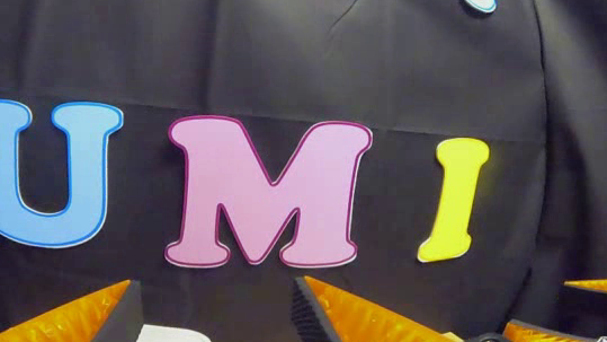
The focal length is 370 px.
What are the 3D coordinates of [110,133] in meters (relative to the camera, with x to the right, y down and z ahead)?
(-0.328, -0.067, 0.550)

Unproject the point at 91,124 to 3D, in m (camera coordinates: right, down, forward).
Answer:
(-0.358, -0.084, 0.532)

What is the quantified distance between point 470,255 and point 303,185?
464 millimetres

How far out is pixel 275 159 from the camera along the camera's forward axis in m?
0.62

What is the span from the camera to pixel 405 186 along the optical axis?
2.261 feet

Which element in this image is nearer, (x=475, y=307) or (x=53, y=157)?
(x=53, y=157)

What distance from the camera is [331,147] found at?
63.9cm

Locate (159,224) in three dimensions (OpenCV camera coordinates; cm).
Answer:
(-24.6, 11.1, 58.7)

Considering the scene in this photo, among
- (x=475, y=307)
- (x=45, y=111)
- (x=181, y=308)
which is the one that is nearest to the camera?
(x=45, y=111)

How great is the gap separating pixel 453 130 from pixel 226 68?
476 mm

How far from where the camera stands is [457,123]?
0.71 m

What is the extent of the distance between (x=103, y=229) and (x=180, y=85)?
32.8 cm

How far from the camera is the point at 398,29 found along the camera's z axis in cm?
66.2

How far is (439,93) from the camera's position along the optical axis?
69.2cm

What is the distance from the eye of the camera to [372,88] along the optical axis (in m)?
0.65

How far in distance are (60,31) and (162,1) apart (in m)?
0.21

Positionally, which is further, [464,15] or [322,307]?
[464,15]

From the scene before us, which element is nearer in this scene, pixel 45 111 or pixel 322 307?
pixel 322 307

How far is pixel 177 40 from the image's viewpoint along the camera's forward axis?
56.5cm

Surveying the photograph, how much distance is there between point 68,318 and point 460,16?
87.0cm

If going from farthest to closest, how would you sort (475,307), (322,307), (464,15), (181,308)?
(475,307), (464,15), (181,308), (322,307)

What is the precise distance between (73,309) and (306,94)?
0.57 m

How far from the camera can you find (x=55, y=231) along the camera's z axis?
1.748ft
